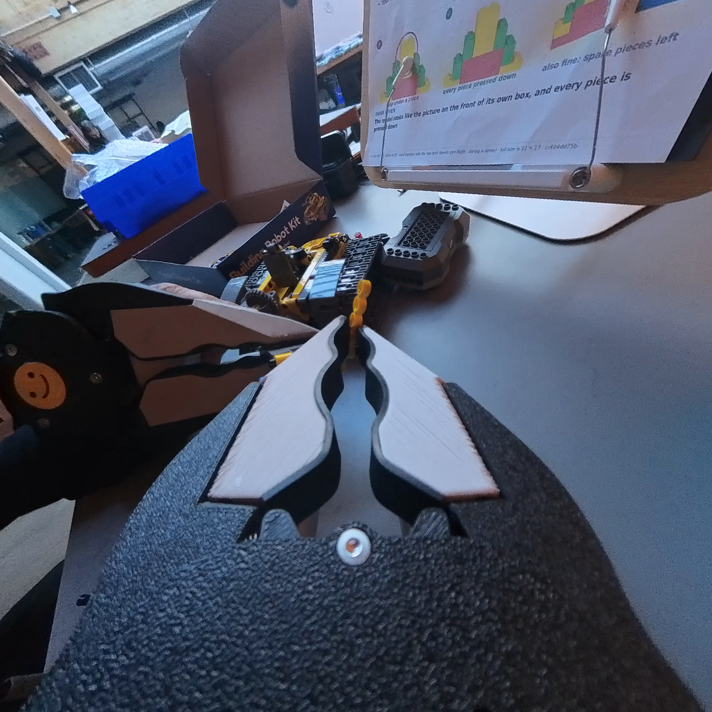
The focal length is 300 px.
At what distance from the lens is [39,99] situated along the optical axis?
15.057ft

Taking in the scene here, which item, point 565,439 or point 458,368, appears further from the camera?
point 458,368

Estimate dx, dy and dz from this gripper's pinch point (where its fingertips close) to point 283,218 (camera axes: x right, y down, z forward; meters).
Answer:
(-0.102, -0.180, 0.269)

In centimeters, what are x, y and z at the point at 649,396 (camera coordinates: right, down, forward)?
(15.6, 2.1, 15.8)

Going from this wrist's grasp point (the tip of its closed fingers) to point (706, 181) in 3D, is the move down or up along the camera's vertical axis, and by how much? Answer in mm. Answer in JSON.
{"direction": "up", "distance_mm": 78}

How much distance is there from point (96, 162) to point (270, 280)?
2.155 ft

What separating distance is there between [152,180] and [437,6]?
626 millimetres

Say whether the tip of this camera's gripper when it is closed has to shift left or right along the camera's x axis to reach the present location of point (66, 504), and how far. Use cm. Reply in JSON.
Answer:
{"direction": "left", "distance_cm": 129.0}

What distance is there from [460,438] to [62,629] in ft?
0.968

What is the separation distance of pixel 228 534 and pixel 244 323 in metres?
0.108

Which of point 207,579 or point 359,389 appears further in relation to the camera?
point 359,389

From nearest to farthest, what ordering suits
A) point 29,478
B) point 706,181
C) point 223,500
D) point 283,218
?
point 223,500
point 706,181
point 29,478
point 283,218

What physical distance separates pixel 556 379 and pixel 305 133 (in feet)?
1.487

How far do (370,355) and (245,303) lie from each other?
7.72 inches

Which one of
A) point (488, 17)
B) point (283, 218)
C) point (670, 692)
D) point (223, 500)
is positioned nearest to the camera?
point (670, 692)

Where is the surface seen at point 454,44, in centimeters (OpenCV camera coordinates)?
(7.9, -25.0, 23.9)

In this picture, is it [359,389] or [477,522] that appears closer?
[477,522]

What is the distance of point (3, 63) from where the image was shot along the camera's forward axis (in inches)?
161.46

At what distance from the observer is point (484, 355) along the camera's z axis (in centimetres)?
21.3

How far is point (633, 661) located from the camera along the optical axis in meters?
0.043

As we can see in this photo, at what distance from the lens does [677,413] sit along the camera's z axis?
0.148m

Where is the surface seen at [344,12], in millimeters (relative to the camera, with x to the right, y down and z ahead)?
(-89, -2624, 2281)

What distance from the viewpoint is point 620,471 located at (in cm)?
14.2

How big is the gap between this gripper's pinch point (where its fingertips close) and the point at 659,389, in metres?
0.165

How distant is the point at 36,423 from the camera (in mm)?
158

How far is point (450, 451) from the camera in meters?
0.074

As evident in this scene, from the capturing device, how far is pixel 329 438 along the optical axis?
76 mm
